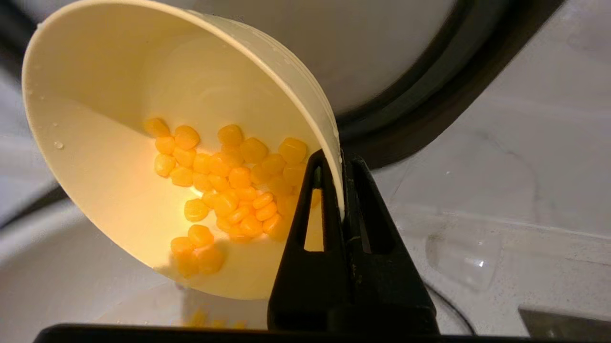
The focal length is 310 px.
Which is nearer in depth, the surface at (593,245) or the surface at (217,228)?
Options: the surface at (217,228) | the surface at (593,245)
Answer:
the surface at (217,228)
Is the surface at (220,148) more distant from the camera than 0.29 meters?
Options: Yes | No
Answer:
No
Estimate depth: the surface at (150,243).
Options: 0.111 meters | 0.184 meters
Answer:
0.184 meters
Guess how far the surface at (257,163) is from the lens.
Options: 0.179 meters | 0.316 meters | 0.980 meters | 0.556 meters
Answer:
0.179 meters
